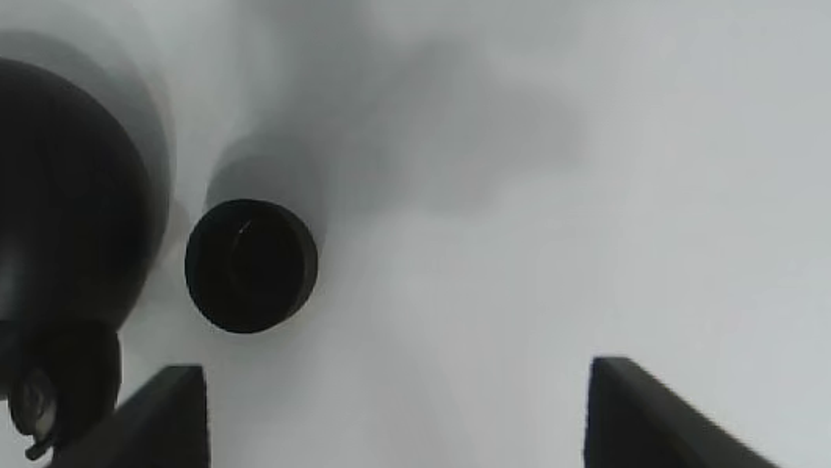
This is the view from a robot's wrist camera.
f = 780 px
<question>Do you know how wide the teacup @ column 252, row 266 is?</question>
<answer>roughly 5 centimetres</answer>
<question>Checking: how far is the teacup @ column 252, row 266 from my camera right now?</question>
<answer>Estimated at 31 centimetres.</answer>
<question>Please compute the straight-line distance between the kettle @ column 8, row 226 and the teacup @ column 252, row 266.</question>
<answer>That's roughly 9 centimetres.</answer>
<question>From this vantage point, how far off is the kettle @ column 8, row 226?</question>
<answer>Its depth is about 26 centimetres.</answer>
